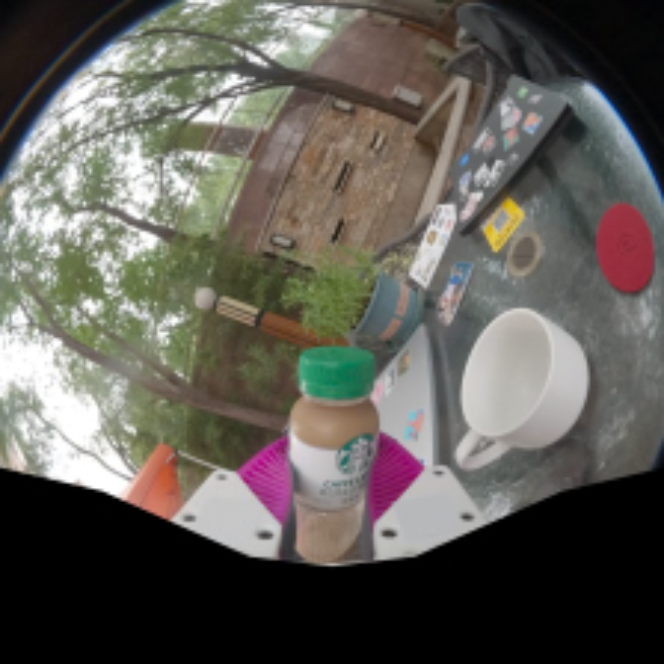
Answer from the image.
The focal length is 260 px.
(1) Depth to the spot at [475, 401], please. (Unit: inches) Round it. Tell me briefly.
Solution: In camera coordinates, the spot at [475, 401] has a depth of 7 inches.
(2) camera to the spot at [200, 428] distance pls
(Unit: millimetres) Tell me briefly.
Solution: The depth of the spot at [200, 428] is 3142 millimetres.
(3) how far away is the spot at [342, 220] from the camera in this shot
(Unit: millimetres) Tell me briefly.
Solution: The range from the camera to the spot at [342, 220] is 3239 millimetres.
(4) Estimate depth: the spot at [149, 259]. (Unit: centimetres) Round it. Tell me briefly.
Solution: The camera is separated from the spot at [149, 259] by 283 centimetres.
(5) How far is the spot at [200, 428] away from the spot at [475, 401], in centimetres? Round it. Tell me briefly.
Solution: The straight-line distance between the spot at [200, 428] and the spot at [475, 401] is 381 centimetres.
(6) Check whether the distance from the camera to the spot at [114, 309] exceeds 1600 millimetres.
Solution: yep
